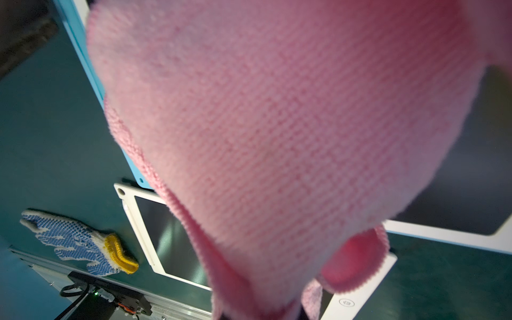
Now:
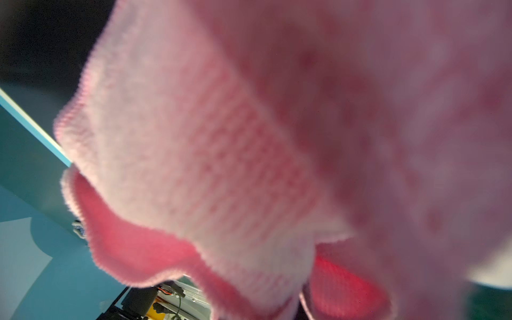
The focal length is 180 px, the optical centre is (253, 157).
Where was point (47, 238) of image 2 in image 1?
out of view
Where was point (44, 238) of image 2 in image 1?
out of view
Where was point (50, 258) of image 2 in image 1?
out of view
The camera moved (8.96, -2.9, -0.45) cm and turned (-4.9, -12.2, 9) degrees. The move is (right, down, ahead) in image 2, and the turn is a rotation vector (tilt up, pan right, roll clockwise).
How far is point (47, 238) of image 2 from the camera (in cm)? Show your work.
Same point in image 1: out of view, so can't triangulate
Depth ≈ 51.3 cm
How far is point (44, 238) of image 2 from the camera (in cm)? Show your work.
Same point in image 1: out of view, so can't triangulate
Depth ≈ 50.7 cm
